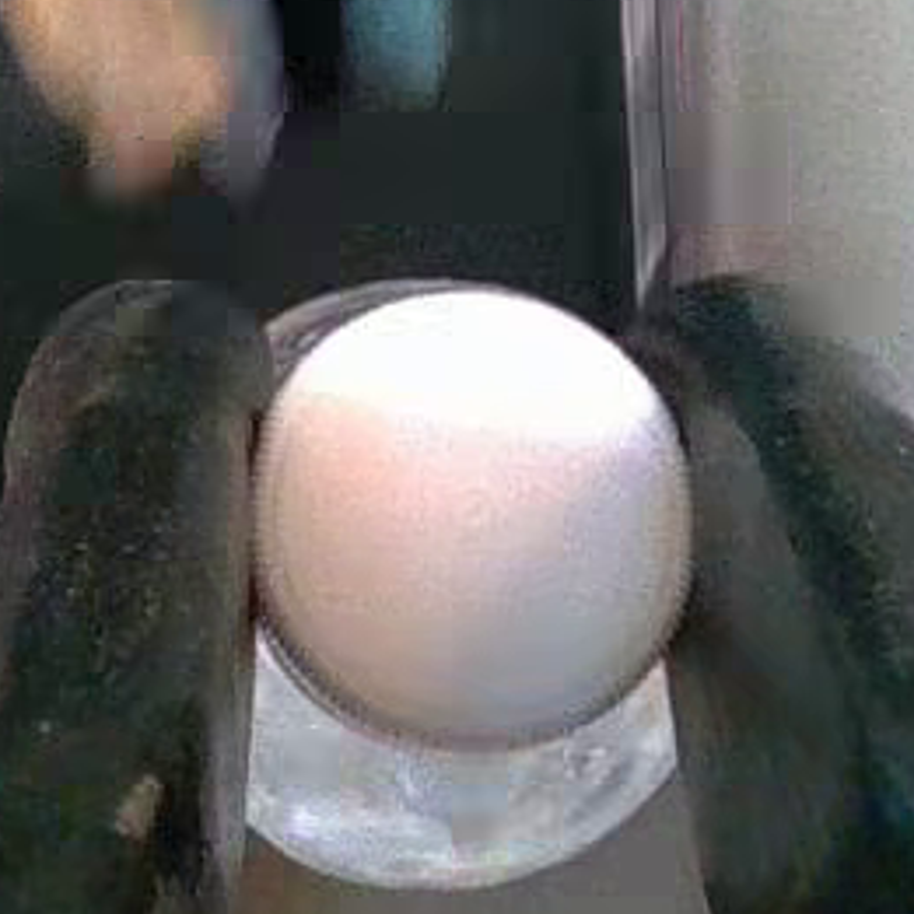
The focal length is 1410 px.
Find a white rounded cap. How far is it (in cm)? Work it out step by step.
Location: (467, 471)
Edge pixels: (472, 292), (472, 744)
Size in the image = 744 - 292 = 452 px
True size ≈ 2.7 cm
Depth = focal length * true size / size in the image = 1410 * 2.7 / 452 = 8.4 cm
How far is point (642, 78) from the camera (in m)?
0.991
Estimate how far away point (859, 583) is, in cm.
6.5
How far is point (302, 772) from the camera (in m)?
0.102
